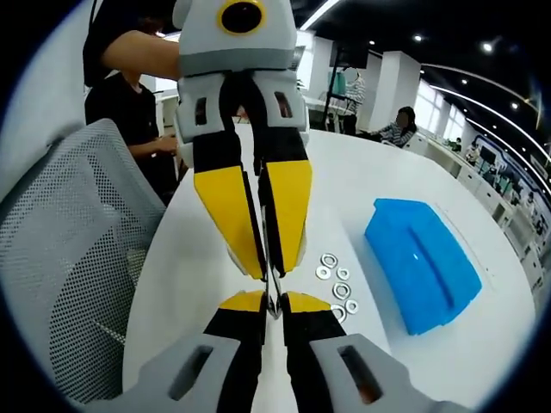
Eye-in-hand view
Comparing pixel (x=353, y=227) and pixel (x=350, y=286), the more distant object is pixel (x=353, y=227).
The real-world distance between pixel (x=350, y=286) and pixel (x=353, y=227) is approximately 3.7 inches.
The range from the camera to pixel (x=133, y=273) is 6.1 inches.
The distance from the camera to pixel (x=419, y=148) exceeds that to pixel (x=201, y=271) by 78.8 inches.
